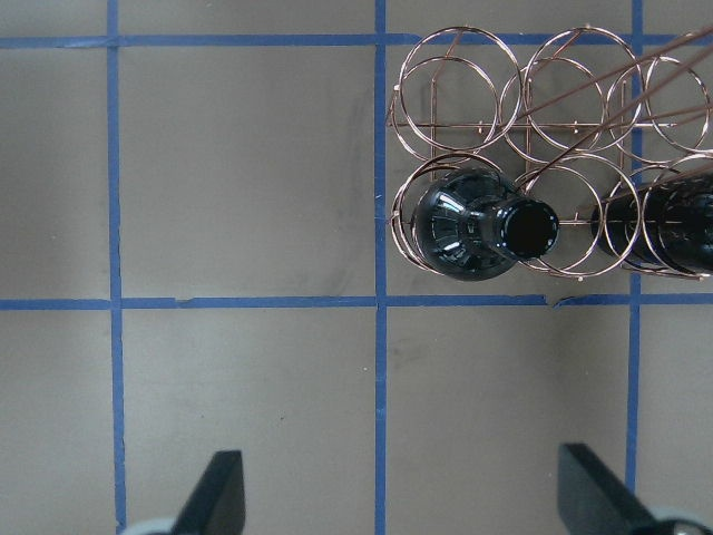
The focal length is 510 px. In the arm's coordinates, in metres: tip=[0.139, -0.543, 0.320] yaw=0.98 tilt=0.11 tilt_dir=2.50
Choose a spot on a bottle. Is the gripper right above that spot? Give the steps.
Bottle: at (476, 225)
Where the gripper would land: (371, 334)
Gap right in the image ≈ 0.052 m
Gap up in the image ≈ 0.082 m
Image right, in the arm's axes = (cos(yaw), sin(yaw)) = (cos(0.98), sin(0.98)) = (0.557, 0.830)
Image up, in the arm's axes = (-sin(yaw), cos(yaw)) = (-0.830, 0.557)
Move = gap right * image right + gap up * image up = 0.052 * (0.557, 0.830) + 0.082 * (-0.830, 0.557) = (-0.039, 0.089) m
New position = tip + move = (0.139, -0.543) + (-0.039, 0.089) = (0.100, -0.454) m
Length of the move = sqrt((-0.039)^2 + 0.089^2) = 0.097 m
Lined up (within 0.02 m)? 0.097 >= 0.02, so no
